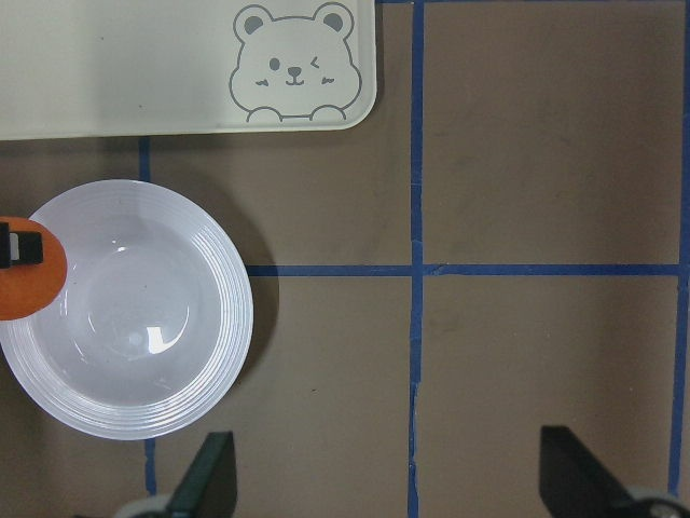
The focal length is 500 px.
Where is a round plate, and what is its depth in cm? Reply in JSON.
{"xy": [140, 344], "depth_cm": 44.9}
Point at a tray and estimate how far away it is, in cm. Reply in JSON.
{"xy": [92, 67], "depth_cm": 43.7}
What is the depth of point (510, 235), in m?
0.443
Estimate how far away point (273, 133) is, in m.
0.440
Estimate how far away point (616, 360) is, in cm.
44.9
